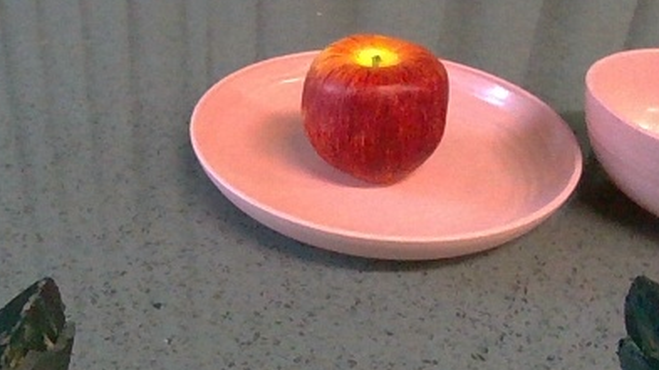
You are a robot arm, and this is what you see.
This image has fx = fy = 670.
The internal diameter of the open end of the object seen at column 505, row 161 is 18.3 cm.
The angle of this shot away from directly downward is 58 degrees.
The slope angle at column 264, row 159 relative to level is 7 degrees.
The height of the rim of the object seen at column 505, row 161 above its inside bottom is 2.4 cm.
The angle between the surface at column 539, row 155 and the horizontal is 44 degrees.
